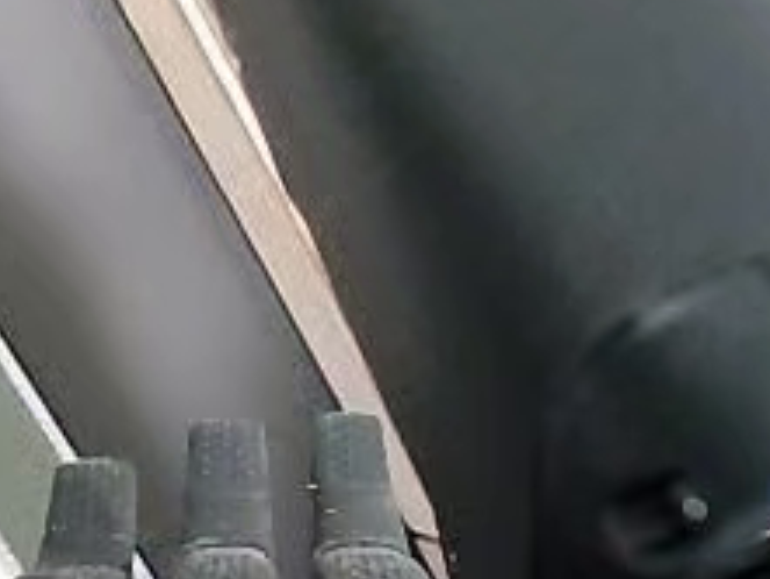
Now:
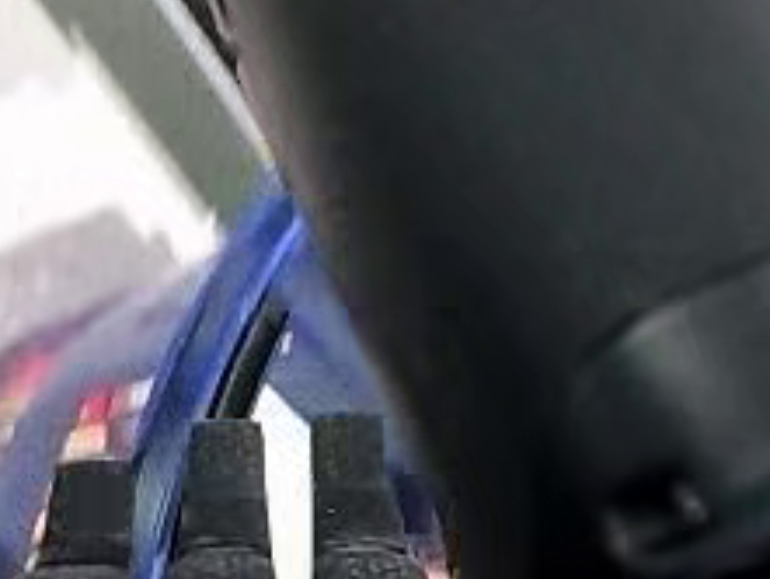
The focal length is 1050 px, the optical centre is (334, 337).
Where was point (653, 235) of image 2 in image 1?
on the gripper
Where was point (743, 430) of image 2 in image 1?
on the gripper
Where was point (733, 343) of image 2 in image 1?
on the gripper
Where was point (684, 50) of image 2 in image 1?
on the gripper
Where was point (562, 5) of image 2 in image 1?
on the gripper
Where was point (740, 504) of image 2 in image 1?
on the gripper
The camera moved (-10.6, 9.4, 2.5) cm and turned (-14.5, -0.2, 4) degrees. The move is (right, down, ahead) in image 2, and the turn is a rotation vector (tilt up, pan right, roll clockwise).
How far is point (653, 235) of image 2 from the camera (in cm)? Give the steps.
In image 1: it moves with the camera, so can't triangulate
Depth ~ 5.3 cm
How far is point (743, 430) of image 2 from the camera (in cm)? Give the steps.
In image 1: it moves with the camera, so can't triangulate
Depth ~ 4.9 cm
